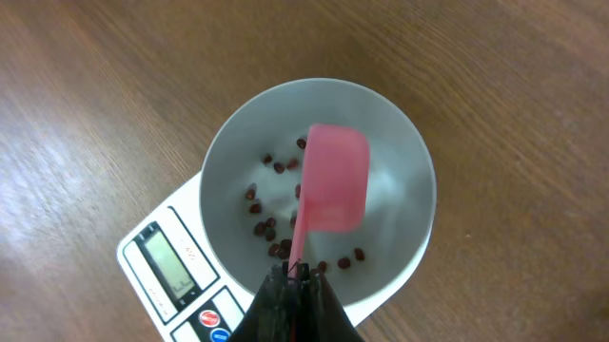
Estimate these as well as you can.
20 inches — is the point at (558, 133) closer than that to the camera? Yes.
20 inches — is the point at (27, 238) closer than that to the camera? Yes.
20 inches — is the point at (507, 160) closer than that to the camera? Yes.
